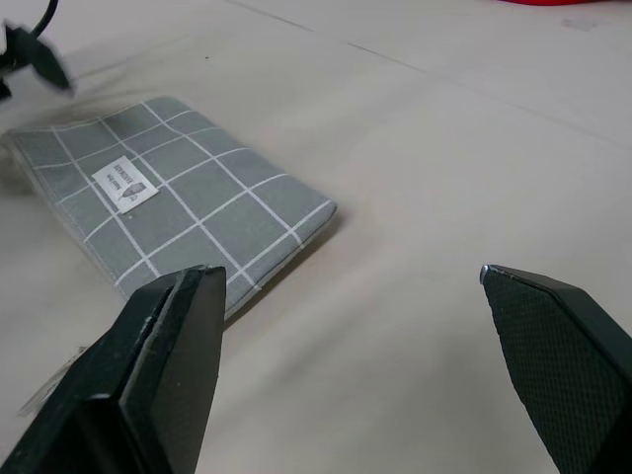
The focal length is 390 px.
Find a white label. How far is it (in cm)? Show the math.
Pixel: (123, 183)
Edge pixels: (109, 197), (139, 172)
Size in pixels = √((139 − 109)² + (197 − 172)²) = 39 px
Real size ≈ 2.4 cm
Depth = focal length × real size / size in pixels = 390 × 2.4 / 39 = 24.0 cm
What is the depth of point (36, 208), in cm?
26.2
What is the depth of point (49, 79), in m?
0.262
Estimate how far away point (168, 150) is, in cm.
26.2
